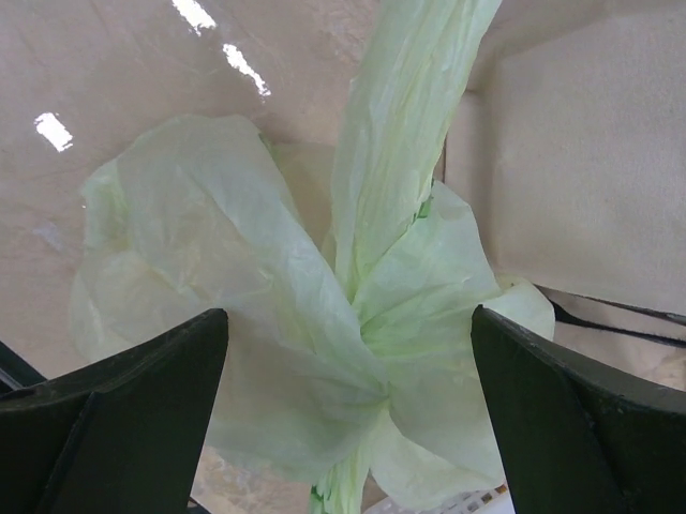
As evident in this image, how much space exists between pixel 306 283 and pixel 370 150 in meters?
0.047

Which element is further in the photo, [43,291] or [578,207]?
[43,291]

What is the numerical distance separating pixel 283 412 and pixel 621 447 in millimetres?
107

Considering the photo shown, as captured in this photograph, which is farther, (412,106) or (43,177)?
(43,177)

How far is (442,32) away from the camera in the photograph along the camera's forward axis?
0.418 ft

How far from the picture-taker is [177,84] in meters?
0.262

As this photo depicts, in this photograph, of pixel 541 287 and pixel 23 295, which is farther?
pixel 23 295

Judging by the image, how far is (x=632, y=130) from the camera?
0.569ft

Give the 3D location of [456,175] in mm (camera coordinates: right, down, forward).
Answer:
(73, -62, 296)

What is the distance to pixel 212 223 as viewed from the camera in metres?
0.153

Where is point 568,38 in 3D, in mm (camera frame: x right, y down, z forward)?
(102, -107, 197)

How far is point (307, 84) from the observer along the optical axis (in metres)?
0.276

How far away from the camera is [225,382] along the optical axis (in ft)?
0.500

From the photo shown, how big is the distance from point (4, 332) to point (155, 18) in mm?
218

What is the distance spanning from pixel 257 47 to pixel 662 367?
0.416m

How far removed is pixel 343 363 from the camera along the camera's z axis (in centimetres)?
13.9

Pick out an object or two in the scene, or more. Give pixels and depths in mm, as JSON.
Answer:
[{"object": "pale green plastic bag", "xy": [214, 247], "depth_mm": 152}, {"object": "twisted handles", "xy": [407, 107], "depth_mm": 132}]

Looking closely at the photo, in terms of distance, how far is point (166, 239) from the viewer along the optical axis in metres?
0.164
